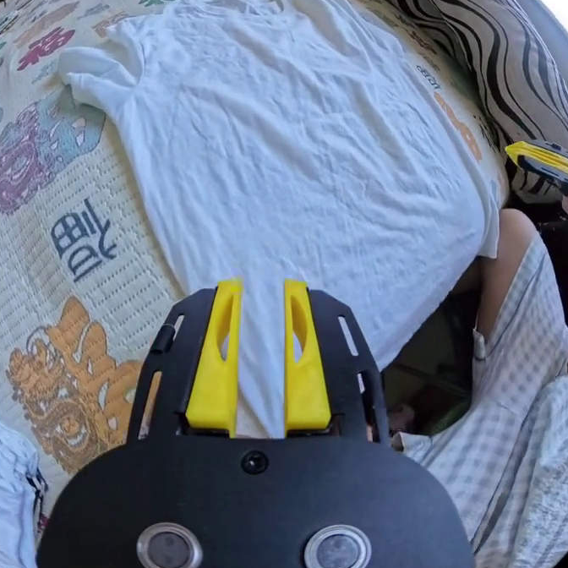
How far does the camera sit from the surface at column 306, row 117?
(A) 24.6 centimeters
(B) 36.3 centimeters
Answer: A
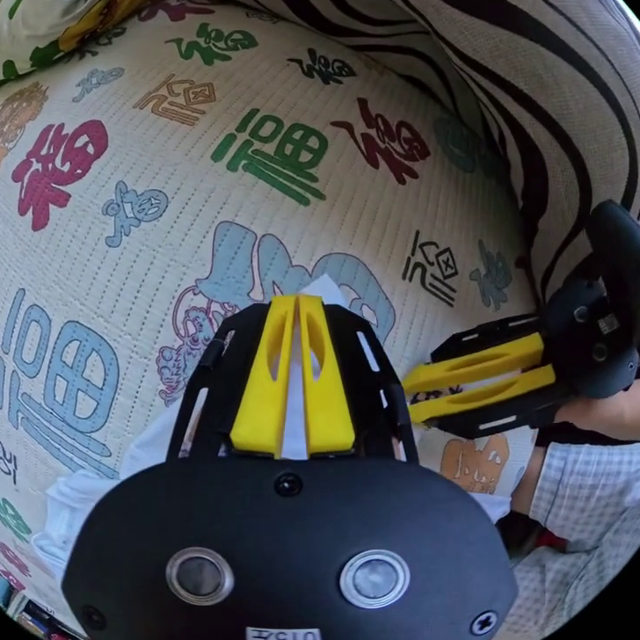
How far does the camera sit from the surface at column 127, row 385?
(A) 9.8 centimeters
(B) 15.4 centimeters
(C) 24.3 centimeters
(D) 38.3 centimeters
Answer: B
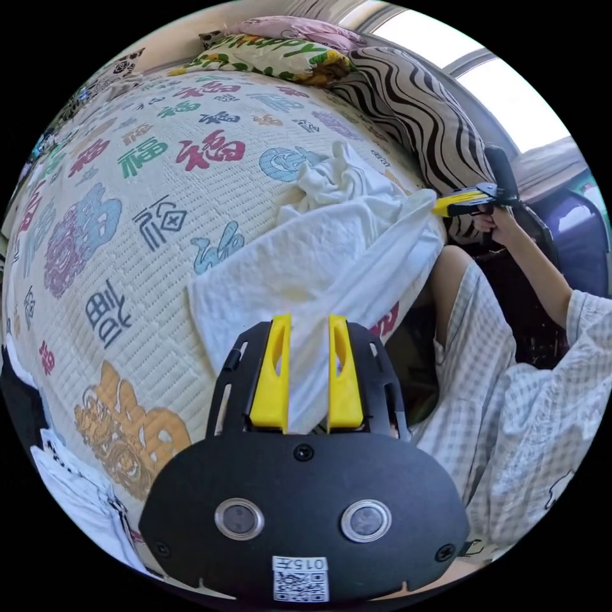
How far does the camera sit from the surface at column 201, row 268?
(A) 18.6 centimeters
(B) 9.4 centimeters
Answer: A
